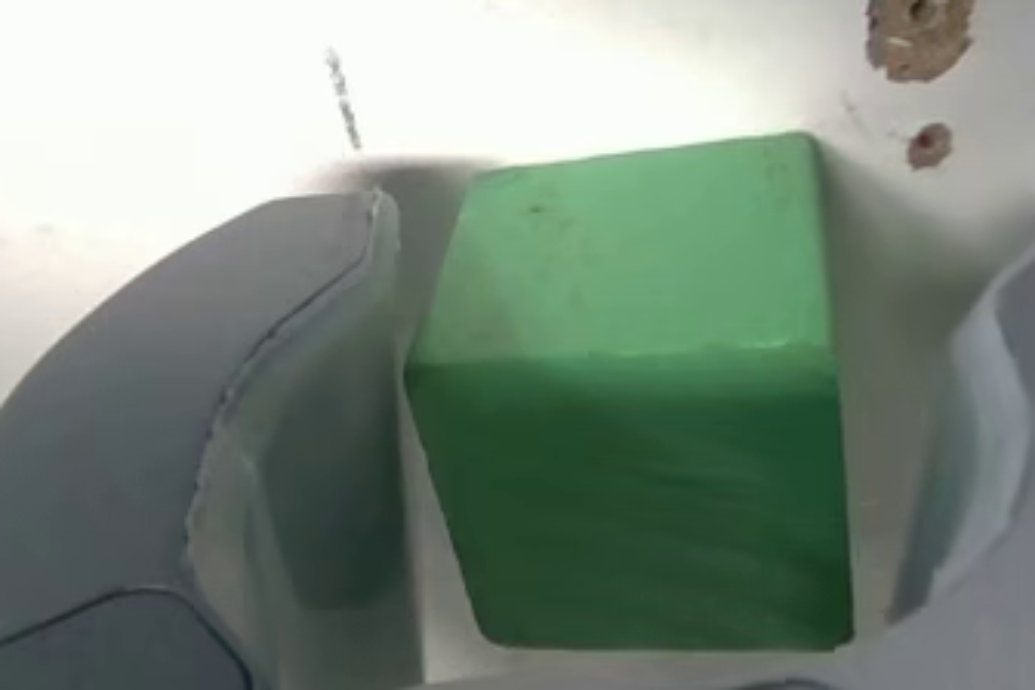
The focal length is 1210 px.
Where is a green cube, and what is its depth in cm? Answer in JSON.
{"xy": [620, 374], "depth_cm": 11.1}
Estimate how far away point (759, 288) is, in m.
0.11
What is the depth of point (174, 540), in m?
0.08
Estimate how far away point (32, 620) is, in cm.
7.4
